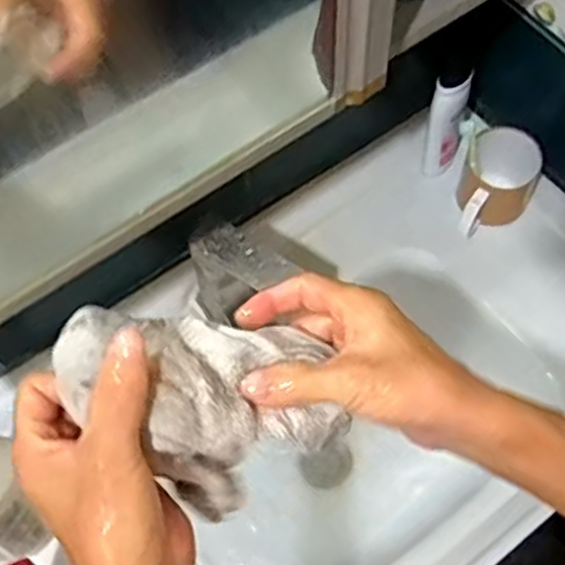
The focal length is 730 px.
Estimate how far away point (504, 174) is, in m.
0.815
